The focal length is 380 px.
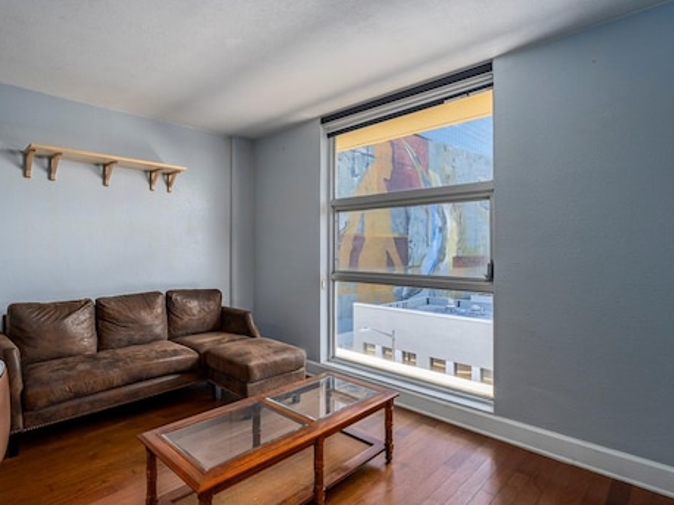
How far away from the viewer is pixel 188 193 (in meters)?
3.76

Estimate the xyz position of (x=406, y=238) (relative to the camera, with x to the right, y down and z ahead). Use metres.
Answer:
(0.55, -0.12, 3.27)

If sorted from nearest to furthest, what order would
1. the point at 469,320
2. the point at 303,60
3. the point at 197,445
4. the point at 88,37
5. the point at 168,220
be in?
the point at 197,445, the point at 88,37, the point at 303,60, the point at 469,320, the point at 168,220

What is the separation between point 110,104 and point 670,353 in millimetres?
4208

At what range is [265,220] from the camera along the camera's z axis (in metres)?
4.20

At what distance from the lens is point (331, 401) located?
7.49 ft

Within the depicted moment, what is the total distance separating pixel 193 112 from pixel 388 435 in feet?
10.1

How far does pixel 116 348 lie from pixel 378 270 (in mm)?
2304

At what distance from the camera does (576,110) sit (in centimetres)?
241

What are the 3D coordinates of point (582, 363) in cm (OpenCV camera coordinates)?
(138, 63, 241)

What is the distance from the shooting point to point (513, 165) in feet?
8.63

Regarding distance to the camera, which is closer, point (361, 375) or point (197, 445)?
point (197, 445)

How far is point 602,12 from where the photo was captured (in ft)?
7.32

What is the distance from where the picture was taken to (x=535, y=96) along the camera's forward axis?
8.35 ft

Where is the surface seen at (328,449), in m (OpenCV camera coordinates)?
(-0.07, 1.19, 2.33)

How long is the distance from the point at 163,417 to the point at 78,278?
1.41 metres

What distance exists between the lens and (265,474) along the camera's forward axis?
2024mm

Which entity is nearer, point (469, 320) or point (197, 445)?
point (197, 445)

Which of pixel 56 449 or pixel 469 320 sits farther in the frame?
pixel 469 320

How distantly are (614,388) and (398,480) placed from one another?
129cm

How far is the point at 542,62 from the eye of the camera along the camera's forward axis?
2.51 m

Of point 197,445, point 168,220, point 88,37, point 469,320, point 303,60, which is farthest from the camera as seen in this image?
point 168,220

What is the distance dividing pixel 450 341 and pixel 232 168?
112 inches
